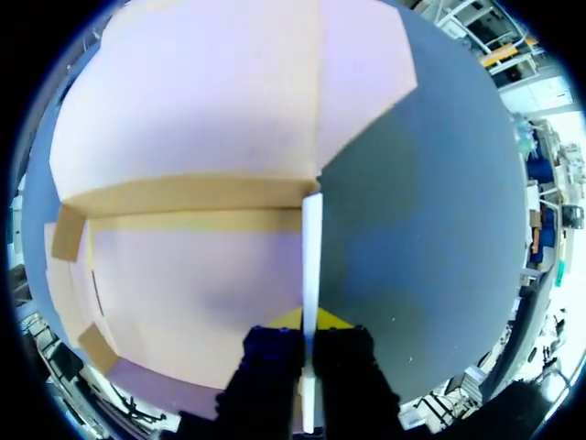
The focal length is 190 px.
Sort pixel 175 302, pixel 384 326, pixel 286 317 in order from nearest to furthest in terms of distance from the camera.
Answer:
pixel 286 317
pixel 175 302
pixel 384 326

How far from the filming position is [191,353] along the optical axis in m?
0.111

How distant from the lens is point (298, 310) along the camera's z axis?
3.58 inches

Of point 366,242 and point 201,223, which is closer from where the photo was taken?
point 201,223

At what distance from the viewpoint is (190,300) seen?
0.108 meters

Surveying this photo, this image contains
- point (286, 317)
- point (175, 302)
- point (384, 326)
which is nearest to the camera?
point (286, 317)

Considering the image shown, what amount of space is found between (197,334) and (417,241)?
179 millimetres

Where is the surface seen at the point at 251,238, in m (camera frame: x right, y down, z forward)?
(-0.031, 0.002, 0.106)

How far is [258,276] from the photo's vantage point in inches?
4.25

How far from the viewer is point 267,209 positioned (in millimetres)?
104

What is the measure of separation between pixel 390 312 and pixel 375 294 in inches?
0.91

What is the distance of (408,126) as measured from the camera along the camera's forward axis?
0.122 m

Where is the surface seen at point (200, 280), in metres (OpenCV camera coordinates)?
(-0.067, 0.028, 0.106)

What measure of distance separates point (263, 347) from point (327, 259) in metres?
0.067

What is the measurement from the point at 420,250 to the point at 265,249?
0.373 feet

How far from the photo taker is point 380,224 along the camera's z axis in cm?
12.2

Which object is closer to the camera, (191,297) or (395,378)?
(191,297)

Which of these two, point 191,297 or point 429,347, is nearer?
point 191,297

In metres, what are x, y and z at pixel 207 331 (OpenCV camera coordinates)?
(-0.070, 0.068, 0.111)

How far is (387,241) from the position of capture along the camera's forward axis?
124 mm

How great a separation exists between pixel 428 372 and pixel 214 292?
243mm

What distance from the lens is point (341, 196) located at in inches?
4.57
